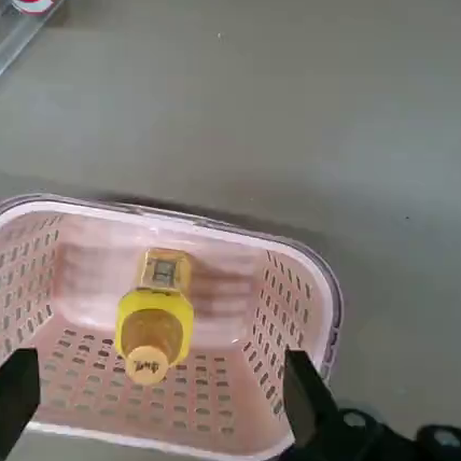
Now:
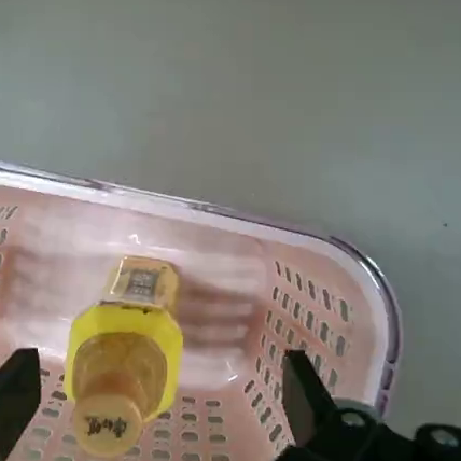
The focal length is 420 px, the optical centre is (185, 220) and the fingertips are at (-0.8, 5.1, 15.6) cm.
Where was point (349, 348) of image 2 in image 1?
[310, 317]
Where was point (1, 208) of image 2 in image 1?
[55, 216]
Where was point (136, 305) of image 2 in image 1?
[161, 290]
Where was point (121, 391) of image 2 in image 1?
[154, 345]
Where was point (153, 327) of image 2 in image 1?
[173, 305]
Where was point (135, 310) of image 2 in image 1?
[160, 294]
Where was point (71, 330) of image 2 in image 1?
[118, 306]
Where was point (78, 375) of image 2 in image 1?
[124, 335]
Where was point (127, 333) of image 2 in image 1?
[156, 309]
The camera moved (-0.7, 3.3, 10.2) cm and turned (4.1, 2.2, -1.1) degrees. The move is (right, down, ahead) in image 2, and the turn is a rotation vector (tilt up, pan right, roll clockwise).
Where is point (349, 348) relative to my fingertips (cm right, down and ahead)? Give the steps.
Match in image 1: (310, 317)
Lens distortion: small
Without the rotation = (310, 317) rotated by (-4.1, -2.2, 1.1) degrees = (293, 350)
Shift in x = 293 - 349 = -56 px
Pixels from centre = 293 - 185 = 108 px
Depth = (focal length · move right - pixels from centre · move ahead) / shift = (420 · (-0.7) - 108 · 10.2) / (-56) = (-294 - 1101.6) / (-56) = -1395.6 / (-56) = 24.9 cm
Right of the camera = (x - centre x) · depth / focal length = (349 - 185) · 24.9 / 420 = 9.7 cm
Down from the camera = (y - centre y) · depth / focal length = (348 - 220) · 24.9 / 420 = 7.6 cm
Offset = (right, down, depth) - fingertips = (9.7, 7.6, 24.9) - (-0.8, 5.1, 15.6) = (10.5, 2.5, 9.3) cm
Between the fingers? no
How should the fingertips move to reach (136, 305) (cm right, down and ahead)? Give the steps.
Match in image 1: (161, 290)
Lens distortion: small
Without the rotation = (161, 290) rotated by (-4.1, -2.2, 1.1) degrees = (143, 321)
Shift in y = 321 - 305 = 16 px
Pixels from centre = 321 - 220 = 101 px
Depth = (focal length · move down - pixels from centre · move ahead) / shift = (420 · 3.3 - 101 · 10.2) / 16 = (1386 - 1030.2) / 16 = 355.8 / 16 = 22.2 cm
Right of the camera = (x - centre x) · depth / focal length = (136 - 185) · 22.2 / 420 = -2.6 cm
Down from the camera = (y - centre y) · depth / focal length = (305 - 220) · 22.2 / 420 = 4.5 cm
Offset = (right, down, depth) - fingertips = (-2.6, 4.5, 22.2) - (-0.8, 5.1, 15.6) = (-1.8, -0.6, 6.6) cm
Between the fingers? no
